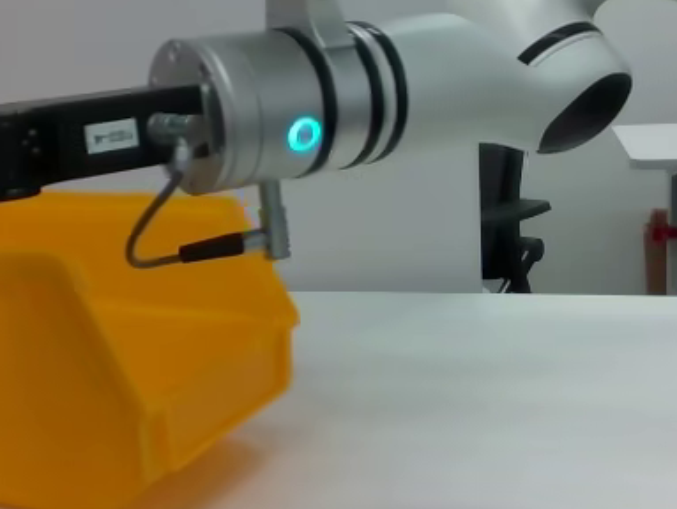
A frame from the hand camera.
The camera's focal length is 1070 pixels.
With the point at (508, 265) set to zero depth, the point at (658, 151) sits at one foot.
The vector from the point at (538, 218) to the point at (654, 147) has a length of two feet.
Seen from the camera, the point at (538, 218) lies at a depth of nine feet.
The camera sees the point at (654, 147) at a depth of seven feet.
Relative to the camera, the point at (545, 317) is deeper than the point at (214, 412) by one foot.
The estimated distance from the point at (345, 471) to the point at (508, 265) is four feet.
